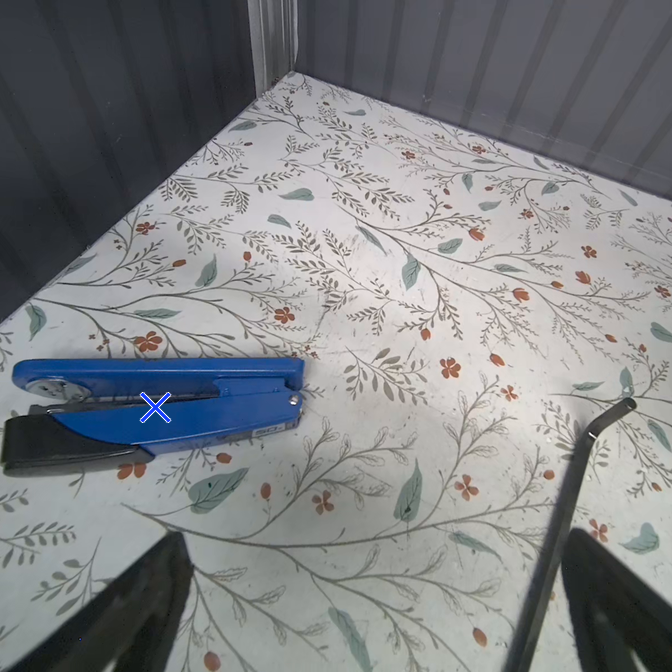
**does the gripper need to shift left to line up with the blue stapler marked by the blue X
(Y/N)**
Y

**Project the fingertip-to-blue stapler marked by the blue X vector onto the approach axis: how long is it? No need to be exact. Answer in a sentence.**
For the fingertips to be even with the blue stapler marked by the blue X, the arm must advance 10 cm.

